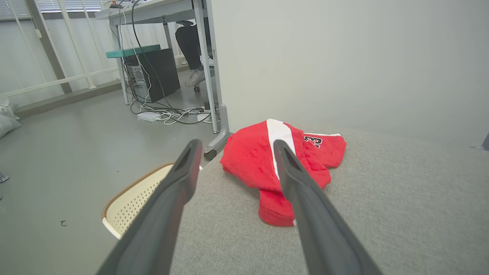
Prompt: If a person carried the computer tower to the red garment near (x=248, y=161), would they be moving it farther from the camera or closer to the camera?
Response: Closer.

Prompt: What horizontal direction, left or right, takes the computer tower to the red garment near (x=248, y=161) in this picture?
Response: Right.

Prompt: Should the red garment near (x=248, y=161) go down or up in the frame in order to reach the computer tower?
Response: Up.

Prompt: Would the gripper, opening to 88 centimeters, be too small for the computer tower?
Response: Nope.

